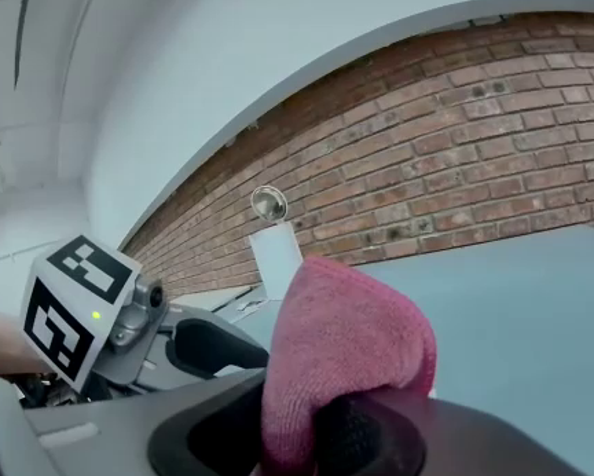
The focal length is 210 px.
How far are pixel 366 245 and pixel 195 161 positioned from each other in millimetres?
864

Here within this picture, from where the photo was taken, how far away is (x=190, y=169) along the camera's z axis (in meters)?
1.001

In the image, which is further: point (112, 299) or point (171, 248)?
point (171, 248)

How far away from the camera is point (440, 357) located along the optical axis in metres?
0.188

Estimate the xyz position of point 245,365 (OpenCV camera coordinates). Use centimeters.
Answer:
(-5.2, 12.7, 18.0)

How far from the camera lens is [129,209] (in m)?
1.407

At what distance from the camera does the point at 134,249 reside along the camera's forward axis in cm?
188.3

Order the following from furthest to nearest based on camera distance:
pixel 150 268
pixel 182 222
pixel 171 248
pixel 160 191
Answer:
pixel 150 268 → pixel 171 248 → pixel 182 222 → pixel 160 191

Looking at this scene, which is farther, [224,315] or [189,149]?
[189,149]

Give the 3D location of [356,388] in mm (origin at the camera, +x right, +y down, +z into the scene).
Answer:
(24, 58, 67)

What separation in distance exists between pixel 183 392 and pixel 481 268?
52.9cm

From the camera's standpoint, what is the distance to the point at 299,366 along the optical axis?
7.3 cm

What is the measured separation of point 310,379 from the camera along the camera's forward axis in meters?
0.069

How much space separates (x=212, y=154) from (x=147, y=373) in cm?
103.4

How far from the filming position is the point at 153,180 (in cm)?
111.3

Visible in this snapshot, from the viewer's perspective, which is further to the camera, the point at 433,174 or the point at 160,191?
the point at 160,191

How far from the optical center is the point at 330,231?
2.454 feet

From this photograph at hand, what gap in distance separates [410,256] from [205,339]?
2.070 feet

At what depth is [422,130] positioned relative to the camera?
0.544m

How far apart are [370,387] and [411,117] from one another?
2.355ft

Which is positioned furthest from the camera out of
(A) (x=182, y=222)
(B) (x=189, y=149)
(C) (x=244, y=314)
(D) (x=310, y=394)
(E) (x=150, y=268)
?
(E) (x=150, y=268)

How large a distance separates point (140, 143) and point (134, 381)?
1.586m

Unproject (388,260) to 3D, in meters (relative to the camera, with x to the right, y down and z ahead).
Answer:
(0.302, 0.069, 0.652)
